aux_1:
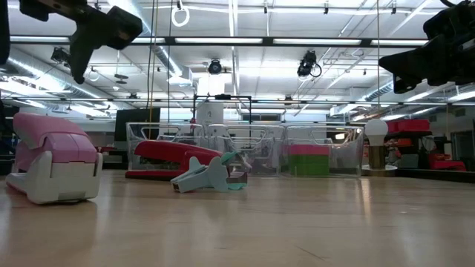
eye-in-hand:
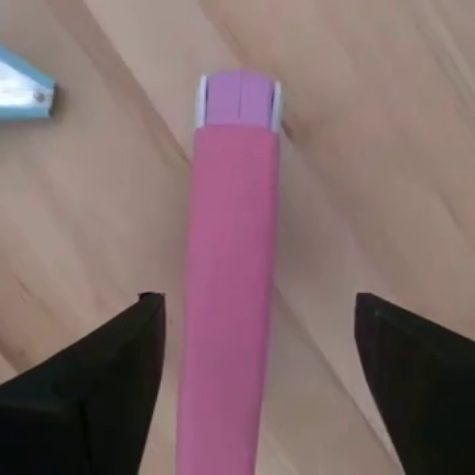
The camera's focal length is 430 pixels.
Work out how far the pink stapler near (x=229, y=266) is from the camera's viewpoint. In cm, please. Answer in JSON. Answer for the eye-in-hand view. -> {"estimate_cm": 15.1}
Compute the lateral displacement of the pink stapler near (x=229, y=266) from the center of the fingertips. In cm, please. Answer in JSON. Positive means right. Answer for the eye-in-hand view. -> {"right_cm": -0.9}
